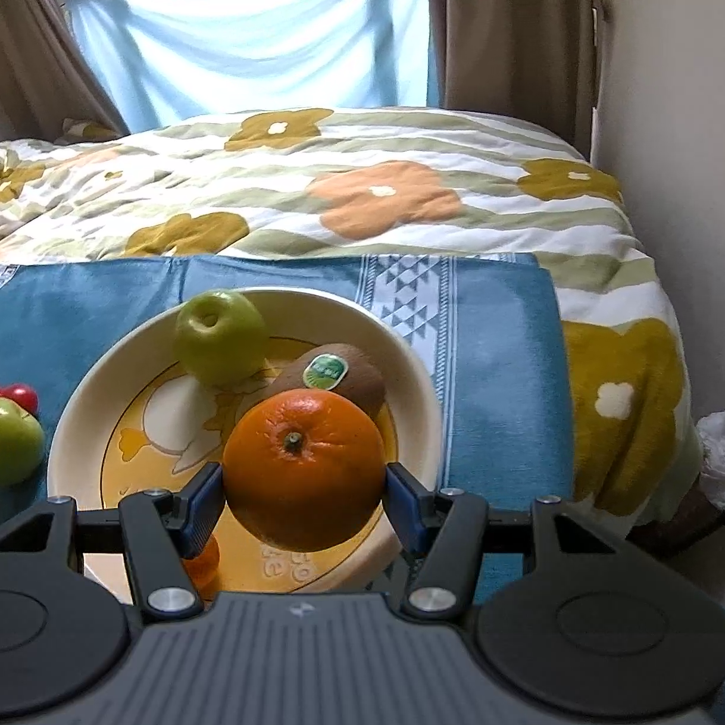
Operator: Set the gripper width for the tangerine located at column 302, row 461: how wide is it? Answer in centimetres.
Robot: The true width of the tangerine located at column 302, row 461 is 4.8 centimetres.
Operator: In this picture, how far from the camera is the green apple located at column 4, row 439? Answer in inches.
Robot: The camera is separated from the green apple located at column 4, row 439 by 8.5 inches.
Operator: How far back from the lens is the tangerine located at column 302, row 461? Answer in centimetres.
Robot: Relative to the camera, the tangerine located at column 302, row 461 sits at a depth of 12.2 centimetres.
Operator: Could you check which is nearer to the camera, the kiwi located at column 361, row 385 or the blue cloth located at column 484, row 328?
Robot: Weighing the kiwi located at column 361, row 385 against the blue cloth located at column 484, row 328 for camera distance, the nearer is the kiwi.
